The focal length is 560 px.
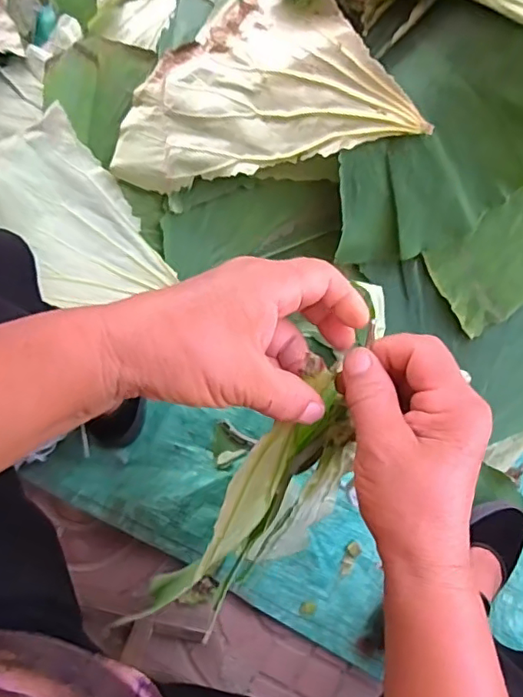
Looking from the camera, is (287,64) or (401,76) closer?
(401,76)

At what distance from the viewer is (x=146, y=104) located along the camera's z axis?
2.520 ft

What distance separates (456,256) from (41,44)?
724 mm

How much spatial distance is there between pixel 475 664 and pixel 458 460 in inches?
3.55

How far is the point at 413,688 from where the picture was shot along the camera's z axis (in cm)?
24.5

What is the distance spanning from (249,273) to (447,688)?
20.4cm

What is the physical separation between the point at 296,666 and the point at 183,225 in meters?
0.60

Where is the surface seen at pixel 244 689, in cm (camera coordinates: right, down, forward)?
(-2.1, 42.7, 67.9)

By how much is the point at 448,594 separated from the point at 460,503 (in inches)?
1.56

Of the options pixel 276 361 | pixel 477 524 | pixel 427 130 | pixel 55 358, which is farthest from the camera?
pixel 477 524

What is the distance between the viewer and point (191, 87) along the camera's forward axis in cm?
75.9

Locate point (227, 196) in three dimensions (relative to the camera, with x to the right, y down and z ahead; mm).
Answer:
(-42, -200, 769)

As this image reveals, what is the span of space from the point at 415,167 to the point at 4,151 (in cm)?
53.0

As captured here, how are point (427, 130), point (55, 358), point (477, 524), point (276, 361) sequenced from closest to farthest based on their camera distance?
point (55, 358) → point (276, 361) → point (427, 130) → point (477, 524)

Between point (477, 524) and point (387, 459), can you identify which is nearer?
point (387, 459)

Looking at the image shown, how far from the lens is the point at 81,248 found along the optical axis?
2.578ft

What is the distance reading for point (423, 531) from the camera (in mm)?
240

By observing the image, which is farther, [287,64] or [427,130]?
[287,64]

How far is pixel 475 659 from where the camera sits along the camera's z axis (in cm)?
23.4

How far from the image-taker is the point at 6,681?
1.045 ft

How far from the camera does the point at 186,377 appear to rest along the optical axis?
244 millimetres

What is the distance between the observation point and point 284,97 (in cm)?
70.2

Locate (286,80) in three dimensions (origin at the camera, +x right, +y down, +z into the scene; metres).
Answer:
(0.033, -0.319, 0.702)
